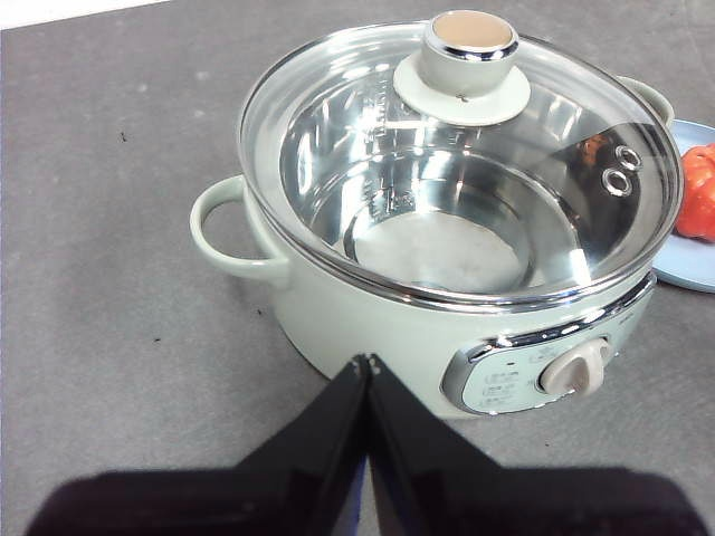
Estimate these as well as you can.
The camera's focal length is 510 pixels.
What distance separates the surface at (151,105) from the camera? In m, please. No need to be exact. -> Close to 0.53 m.
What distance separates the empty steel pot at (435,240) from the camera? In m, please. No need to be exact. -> Close to 0.37 m.
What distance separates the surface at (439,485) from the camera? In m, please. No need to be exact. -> Close to 0.06 m.
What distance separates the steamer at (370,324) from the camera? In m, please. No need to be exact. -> Close to 0.24 m.
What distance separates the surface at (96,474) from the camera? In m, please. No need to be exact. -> Close to 0.31 m.
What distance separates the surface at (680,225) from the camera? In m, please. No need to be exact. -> Close to 0.41 m.
